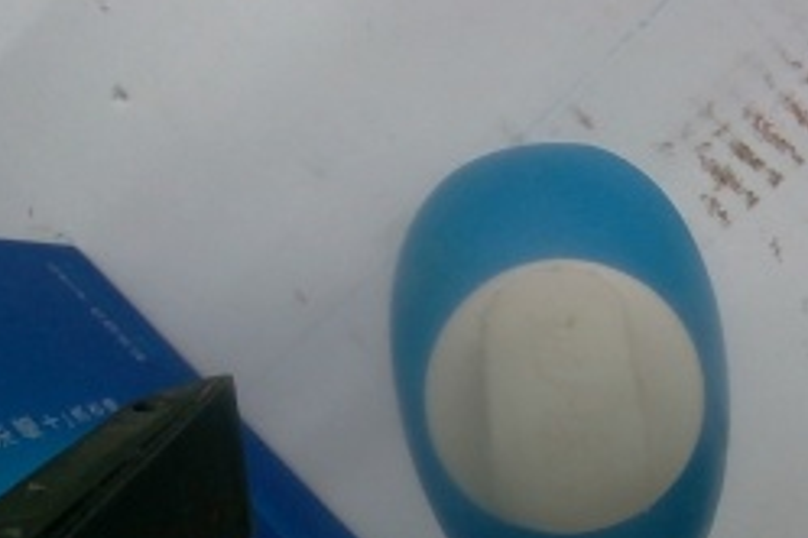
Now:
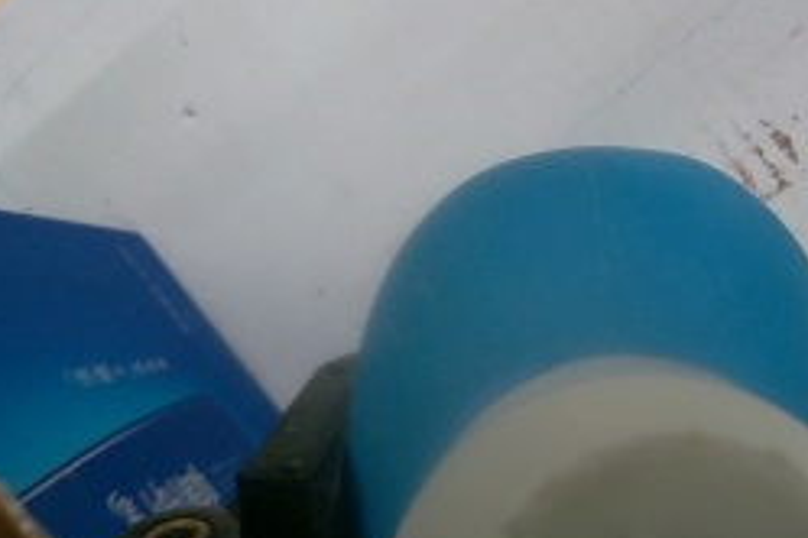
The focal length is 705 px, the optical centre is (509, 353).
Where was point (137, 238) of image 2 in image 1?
[72, 251]
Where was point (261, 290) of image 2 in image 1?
[228, 301]
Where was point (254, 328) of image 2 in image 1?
[225, 348]
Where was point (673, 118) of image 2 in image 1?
[706, 49]
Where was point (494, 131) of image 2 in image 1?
[493, 84]
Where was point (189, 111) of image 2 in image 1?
[120, 93]
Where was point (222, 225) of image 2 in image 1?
[174, 227]
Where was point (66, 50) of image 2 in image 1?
out of view
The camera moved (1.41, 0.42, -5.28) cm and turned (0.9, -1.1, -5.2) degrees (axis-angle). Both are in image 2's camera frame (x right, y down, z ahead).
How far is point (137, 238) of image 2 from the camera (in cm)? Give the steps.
Same point in image 1: (72, 251)
Lens distortion: small
Without the rotation = (72, 251) rotated by (-0.9, 1.1, 5.2) degrees = (102, 225)
Disparity in x = 102 − 137 = -35 px
Pixels from centre = 102 − 509 = -407 px
Depth = (focal length × move right − pixels from centre × move ahead) / disparity = (705 × 1.41 − (-407) × (-5.28)) / (-35) = (994.05 − 2148.96) / (-35) = -1154.91 / (-35) = 33.0 cm
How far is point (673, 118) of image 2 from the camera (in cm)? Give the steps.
Same point in image 1: (706, 49)
Lens distortion: small
Without the rotation = (706, 49) rotated by (-0.9, 1.1, 5.2) degrees = (746, 80)
Disparity in x = 746 − 673 = 73 px
Pixels from centre = 746 − 509 = 237 px
Depth = (focal length × move right − pixels from centre × move ahead) / disparity = (705 × 1.41 − 237 × (-5.28)) / 73 = (994.05 − (-1251.36)) / 73 = 2245.41 / 73 = 30.8 cm
